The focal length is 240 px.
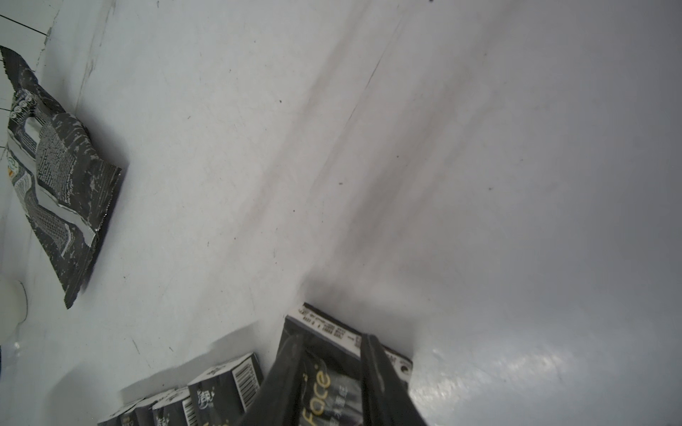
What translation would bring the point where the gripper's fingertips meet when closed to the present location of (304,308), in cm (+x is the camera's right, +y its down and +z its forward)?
(-1.6, -0.3, 3.4)

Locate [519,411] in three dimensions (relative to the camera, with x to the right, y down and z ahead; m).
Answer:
(0.077, 0.076, 0.098)

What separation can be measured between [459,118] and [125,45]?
0.263 meters

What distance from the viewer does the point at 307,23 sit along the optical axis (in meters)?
0.130

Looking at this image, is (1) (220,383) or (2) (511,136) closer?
(2) (511,136)

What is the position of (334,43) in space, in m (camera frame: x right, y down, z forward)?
(0.001, -0.082, 0.124)

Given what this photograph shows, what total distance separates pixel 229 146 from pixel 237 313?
103 millimetres

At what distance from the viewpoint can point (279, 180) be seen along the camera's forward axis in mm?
140

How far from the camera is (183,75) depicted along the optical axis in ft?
0.562

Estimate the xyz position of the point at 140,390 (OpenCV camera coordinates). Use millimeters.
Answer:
(-170, 146, 210)

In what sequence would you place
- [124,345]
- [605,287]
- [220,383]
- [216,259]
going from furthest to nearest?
[124,345] → [216,259] → [220,383] → [605,287]

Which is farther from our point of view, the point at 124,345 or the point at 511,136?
the point at 124,345

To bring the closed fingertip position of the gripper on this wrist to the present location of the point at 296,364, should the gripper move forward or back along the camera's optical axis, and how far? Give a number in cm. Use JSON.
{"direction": "back", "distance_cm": 1.9}

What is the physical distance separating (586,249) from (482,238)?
0.107ft

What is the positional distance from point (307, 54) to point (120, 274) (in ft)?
0.783

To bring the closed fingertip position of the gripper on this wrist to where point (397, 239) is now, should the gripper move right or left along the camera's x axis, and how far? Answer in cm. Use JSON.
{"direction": "right", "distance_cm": 3.0}

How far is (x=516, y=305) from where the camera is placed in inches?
3.81

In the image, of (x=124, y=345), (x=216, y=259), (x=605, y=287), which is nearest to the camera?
(x=605, y=287)

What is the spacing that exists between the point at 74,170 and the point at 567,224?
331mm

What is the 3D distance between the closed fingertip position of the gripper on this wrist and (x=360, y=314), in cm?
3.2

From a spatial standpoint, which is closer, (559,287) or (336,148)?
(559,287)

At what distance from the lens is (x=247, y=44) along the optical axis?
0.147 m

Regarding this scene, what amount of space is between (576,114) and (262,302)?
0.170 m

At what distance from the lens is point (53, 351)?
0.288 meters

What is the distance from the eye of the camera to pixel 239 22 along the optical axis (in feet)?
0.487

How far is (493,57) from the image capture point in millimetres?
96

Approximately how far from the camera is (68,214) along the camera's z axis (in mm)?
226
